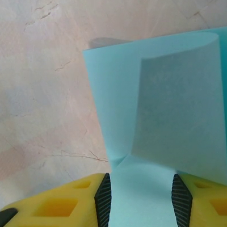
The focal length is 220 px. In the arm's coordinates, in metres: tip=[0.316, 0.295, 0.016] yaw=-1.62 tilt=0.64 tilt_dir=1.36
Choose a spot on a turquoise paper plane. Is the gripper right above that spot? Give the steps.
Turquoise paper plane: at (188, 105)
Going straight down, the gripper lands at: (155, 172)
Error right in the picture ≈ 0.014 m
Error up in the picture ≈ 0.036 m
Picture right, in the arm's axes = (cos(yaw), sin(yaw)) = (cos(-1.62), sin(-1.62)) = (-0.049, -0.999)
Picture up, in the arm's axes = (-sin(yaw), cos(yaw)) = (0.999, -0.049)
Move = error right × picture right + error up × picture up = 0.014 × (-0.049, -0.999) + 0.036 × (0.999, -0.049) = (0.035, -0.016) m
New position = tip + move = (0.316, 0.295) + (0.035, -0.016) = (0.351, 0.279) m
Distance to move = √(0.035² + (-0.016)²) = 0.038 m
Lined up (within 0.02 m)? 0.038 ≥ 0.02, so no
